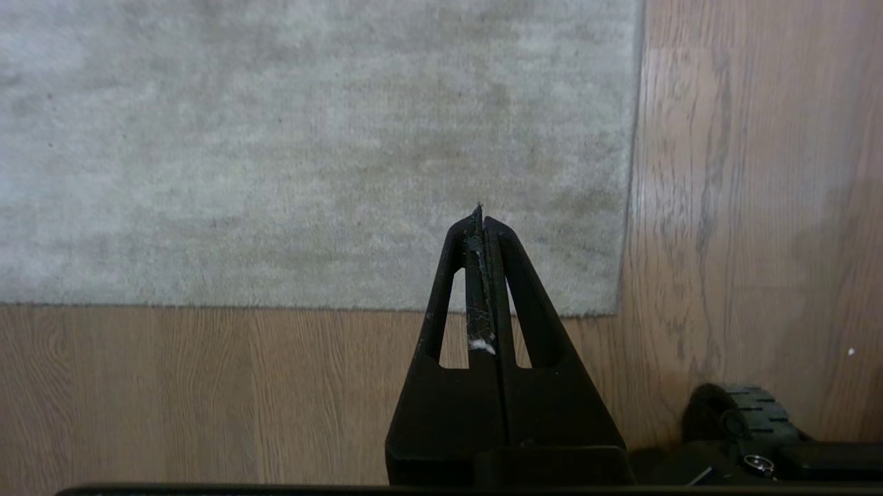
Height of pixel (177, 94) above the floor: 2 cm
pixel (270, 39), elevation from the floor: 2 cm
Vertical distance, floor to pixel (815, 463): 22 cm
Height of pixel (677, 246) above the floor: 0 cm
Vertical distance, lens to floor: 58 cm
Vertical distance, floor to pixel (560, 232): 2 cm
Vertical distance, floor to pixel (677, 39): 0 cm
